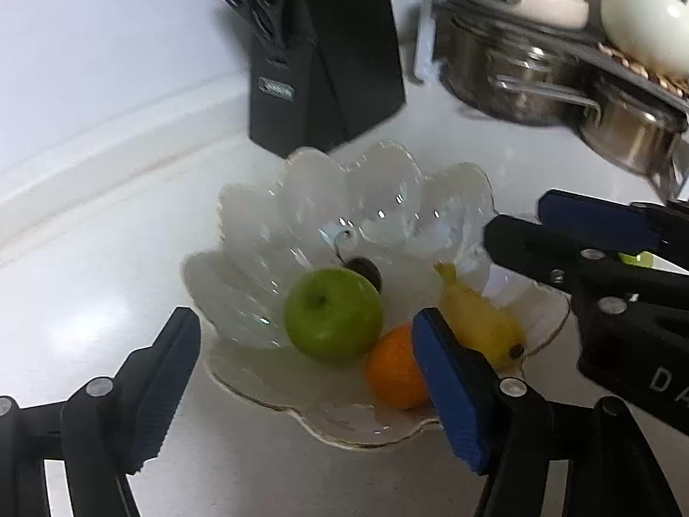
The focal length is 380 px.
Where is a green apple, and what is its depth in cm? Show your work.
Pixel: (332, 313)
Opposite edges: (284, 315), (382, 315)
Size in the image = 382 - 284 = 98 px
Real size ≈ 4.9 cm
Depth = focal length * real size / size in the image = 380 * 4.9 / 98 = 19.0 cm
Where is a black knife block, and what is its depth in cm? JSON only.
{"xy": [335, 81], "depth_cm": 31.3}
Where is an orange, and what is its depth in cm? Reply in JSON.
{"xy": [393, 373], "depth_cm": 15.4}
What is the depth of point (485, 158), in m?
0.356
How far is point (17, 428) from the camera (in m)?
0.053
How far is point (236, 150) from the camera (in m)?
0.375
